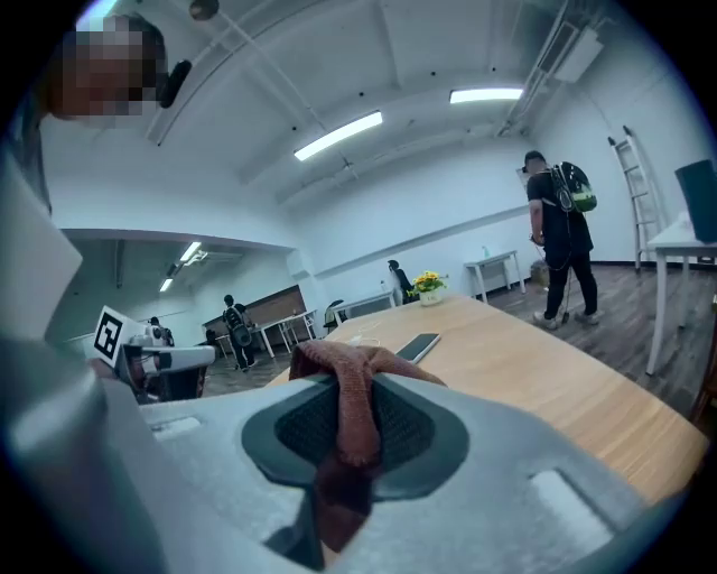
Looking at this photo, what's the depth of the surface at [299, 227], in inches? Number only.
137.5

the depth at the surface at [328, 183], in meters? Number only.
2.979

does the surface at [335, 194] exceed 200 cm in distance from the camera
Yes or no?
Yes

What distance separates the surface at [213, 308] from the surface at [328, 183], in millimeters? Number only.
5340

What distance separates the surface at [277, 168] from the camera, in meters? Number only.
2.295

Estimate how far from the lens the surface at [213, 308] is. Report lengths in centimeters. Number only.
457.2

